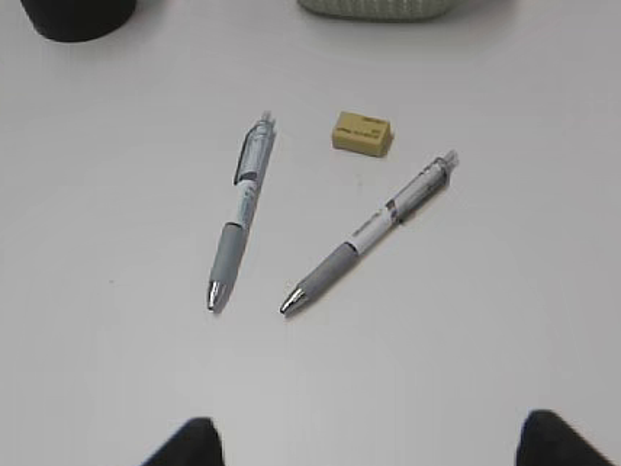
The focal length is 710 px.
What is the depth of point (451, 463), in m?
0.336
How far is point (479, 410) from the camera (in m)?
0.349
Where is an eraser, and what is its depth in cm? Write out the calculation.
Position in the image: (357, 134)
Edges: (335, 128), (390, 140)
Apparent size = √((390 − 335)² + (140 − 128)²) = 56 px
Physical size ≈ 3.5 cm
Depth = focal length × physical size / apparent size = 710 × 3.5 / 56 = 44.4 cm
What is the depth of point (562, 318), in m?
0.373
